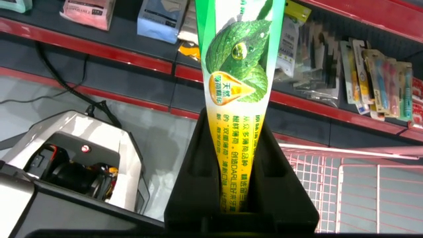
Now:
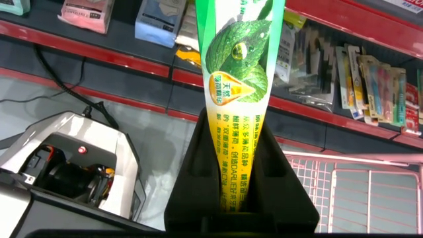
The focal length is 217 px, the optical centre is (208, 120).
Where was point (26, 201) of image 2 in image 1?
[30, 193]
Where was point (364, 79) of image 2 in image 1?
[369, 73]
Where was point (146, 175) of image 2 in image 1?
[149, 174]
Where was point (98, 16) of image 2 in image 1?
[100, 13]
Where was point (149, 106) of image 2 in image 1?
[152, 104]
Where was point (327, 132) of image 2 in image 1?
[331, 129]
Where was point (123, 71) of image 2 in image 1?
[126, 70]
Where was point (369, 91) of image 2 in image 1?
[375, 86]
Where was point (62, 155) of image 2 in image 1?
[65, 154]
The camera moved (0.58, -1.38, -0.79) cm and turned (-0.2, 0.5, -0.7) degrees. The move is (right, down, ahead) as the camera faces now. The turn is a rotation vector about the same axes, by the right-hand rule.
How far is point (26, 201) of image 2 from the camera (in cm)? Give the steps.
In image 1: (30, 193)
Lens distortion: small
Corrected for the turn = (30, 193) rotated by (0.2, -0.5, 0.7) degrees = (26, 190)
Shift in y = 190 - 201 = -11 px
Pixels from centre = 190 - 120 = 70 px
Depth = (focal length * move down - pixels from centre * move ahead) / shift = (217 * (-1.38) - 70 * (-0.79)) / (-11) = (-299.46 - (-55.3)) / (-11) = -244.16 / (-11) = 22.2 cm
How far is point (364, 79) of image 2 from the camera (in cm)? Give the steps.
In image 1: (369, 73)
Lens distortion: small
Corrected for the turn = (369, 73) rotated by (0.2, -0.5, 0.7) degrees = (367, 74)
Shift in y = 74 - 79 = -5 px, too small to triangulate
Depth by eye ≈ 76.4 cm
